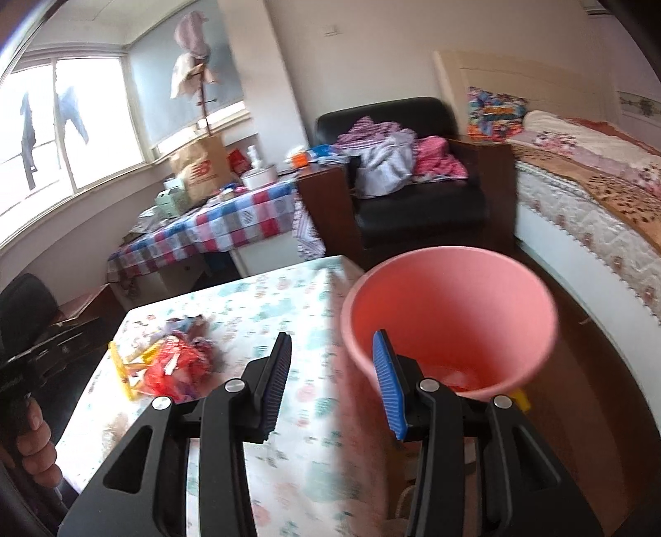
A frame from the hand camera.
(1) What distance is the spot at (x=483, y=403) from the camera at? Report lengths in mm.
Solution: Approx. 69 millimeters.
(2) Measure how far the spot at (x=433, y=345) and the spot at (x=296, y=337) are from each other. Report lengths in mm.
Solution: Approx. 210 millimeters.
(3) What's the distance from my viewpoint to the spot at (x=183, y=332)? Report lengths in mm.
Solution: Approx. 300 millimeters.
(4) Distance of the spot at (x=296, y=337) from the lens? Report lengths in mm.
Solution: Approx. 310 millimeters.
